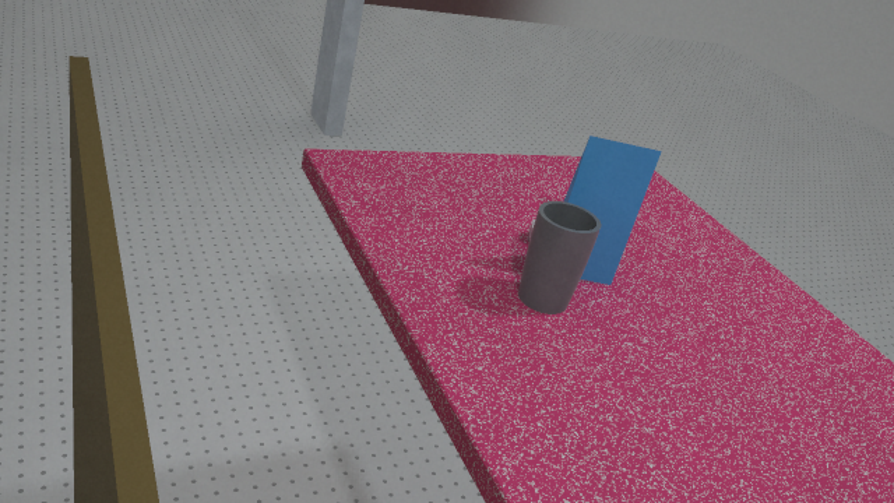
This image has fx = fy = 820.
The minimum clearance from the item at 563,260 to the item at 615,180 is 2.8 cm.
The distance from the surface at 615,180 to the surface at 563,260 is 12.0 cm.
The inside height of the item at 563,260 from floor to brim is 9.7 cm.
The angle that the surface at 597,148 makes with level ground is 90°.
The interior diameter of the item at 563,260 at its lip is 5.6 cm.
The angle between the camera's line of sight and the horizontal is 29°.
